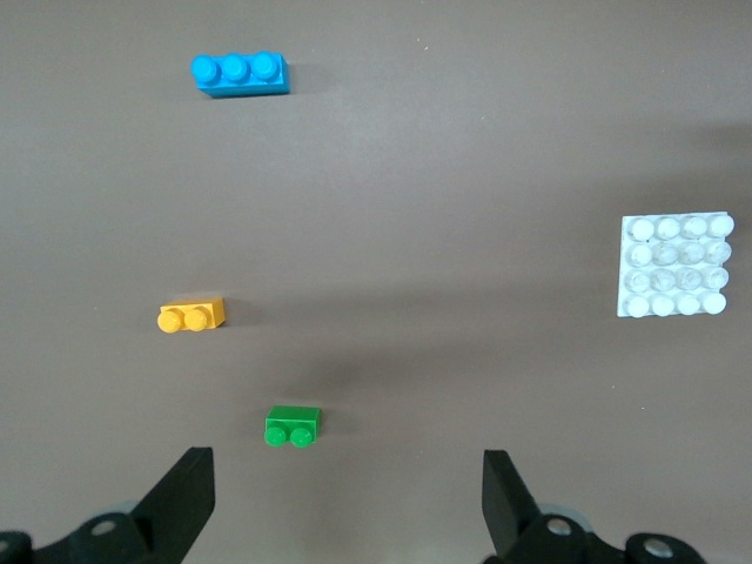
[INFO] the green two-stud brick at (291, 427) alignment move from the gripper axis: left: 9.9 centimetres, then down: 14.5 centimetres
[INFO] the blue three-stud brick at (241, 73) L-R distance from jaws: left: 13.6 centimetres
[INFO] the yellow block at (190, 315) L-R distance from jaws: left: 20.9 centimetres
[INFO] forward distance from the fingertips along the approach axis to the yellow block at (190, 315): 36.3 centimetres
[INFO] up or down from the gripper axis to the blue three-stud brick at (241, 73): up
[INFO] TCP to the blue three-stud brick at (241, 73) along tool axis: 33.7 centimetres
